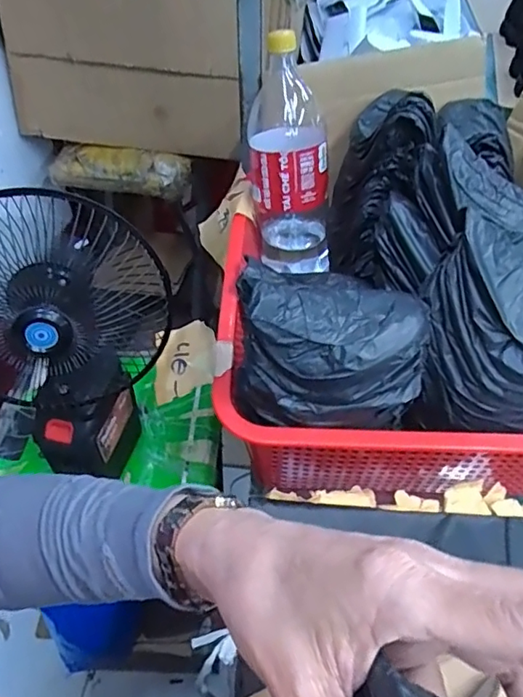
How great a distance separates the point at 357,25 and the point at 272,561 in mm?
1317

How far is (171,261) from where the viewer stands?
1568 mm

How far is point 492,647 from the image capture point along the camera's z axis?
0.500 ft

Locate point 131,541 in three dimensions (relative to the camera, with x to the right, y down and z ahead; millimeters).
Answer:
(-58, 87, 248)

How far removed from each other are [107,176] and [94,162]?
50 millimetres

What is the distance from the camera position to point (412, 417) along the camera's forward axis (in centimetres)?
52.3

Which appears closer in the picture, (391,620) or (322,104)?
(391,620)

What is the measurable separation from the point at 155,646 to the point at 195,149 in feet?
3.362

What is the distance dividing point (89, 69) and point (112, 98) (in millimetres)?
70

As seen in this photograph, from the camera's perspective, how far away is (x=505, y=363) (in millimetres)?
443

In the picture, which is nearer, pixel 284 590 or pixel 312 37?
pixel 284 590

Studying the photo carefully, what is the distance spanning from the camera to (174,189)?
1230 mm

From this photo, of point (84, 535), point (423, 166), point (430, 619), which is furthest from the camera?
point (423, 166)

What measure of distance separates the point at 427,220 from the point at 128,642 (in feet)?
2.404

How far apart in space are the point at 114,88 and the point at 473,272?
100.5 centimetres

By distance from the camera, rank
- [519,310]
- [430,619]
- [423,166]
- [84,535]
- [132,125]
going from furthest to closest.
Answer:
[132,125], [423,166], [519,310], [84,535], [430,619]

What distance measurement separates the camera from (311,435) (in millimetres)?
461

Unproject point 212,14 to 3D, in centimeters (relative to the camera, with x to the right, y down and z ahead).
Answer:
(-9.9, -67.6, 112.0)

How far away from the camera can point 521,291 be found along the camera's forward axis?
0.433 metres

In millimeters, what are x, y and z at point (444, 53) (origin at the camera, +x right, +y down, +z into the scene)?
(230, -371, 694)

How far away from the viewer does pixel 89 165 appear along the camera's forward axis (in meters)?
1.258

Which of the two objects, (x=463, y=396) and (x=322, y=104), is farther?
(x=322, y=104)

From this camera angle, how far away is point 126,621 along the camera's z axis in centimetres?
81.2
